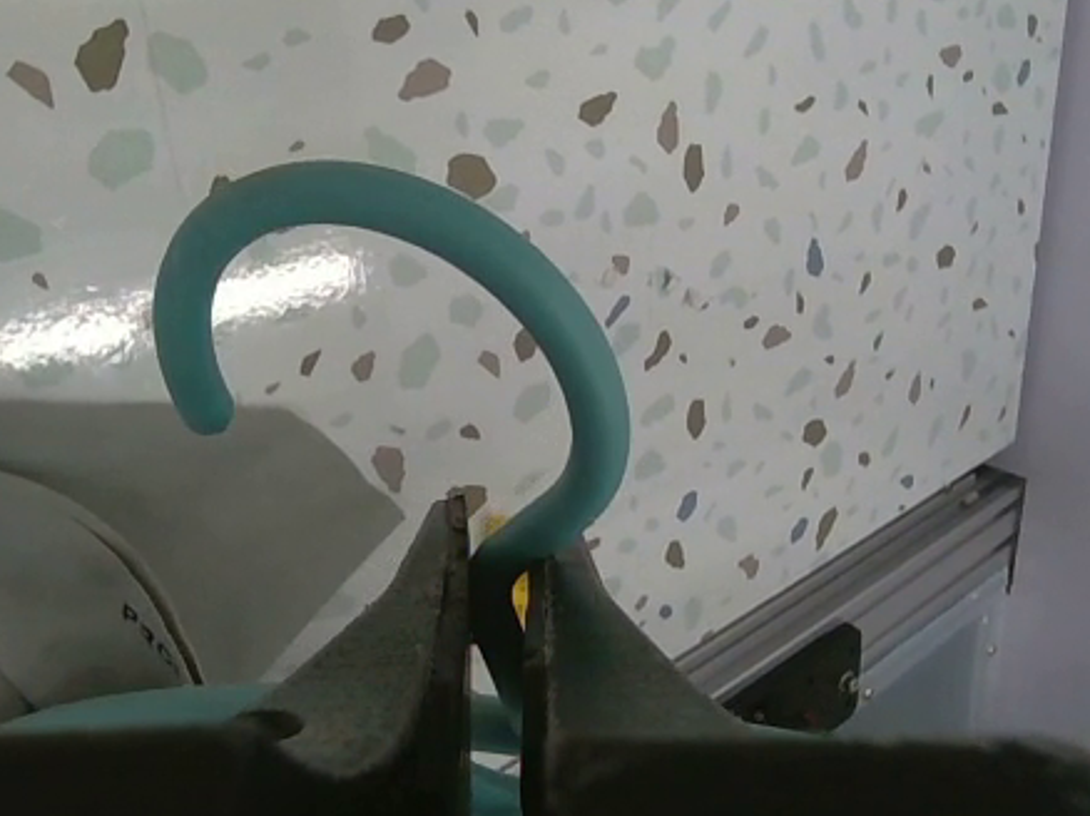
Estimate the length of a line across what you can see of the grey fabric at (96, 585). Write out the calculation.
True size ≈ 8.7 cm
Opposite edges: (94, 691), (102, 405)
Size in pixels = √((102 - 94)² + (691 - 405)²) = 286 px
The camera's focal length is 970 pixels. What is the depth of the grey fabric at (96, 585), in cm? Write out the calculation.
Distance from the camera = focal length × true size / size in pixels = 970 × 8.7 / 286 = 29.5 cm
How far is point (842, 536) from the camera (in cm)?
57.6
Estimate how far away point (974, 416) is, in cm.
64.1
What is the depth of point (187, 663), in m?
0.309
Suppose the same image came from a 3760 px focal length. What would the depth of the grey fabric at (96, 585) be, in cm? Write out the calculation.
Distance from the camera = focal length × true size / size in pixels = 3760 × 8.7 / 286 = 114.4 cm
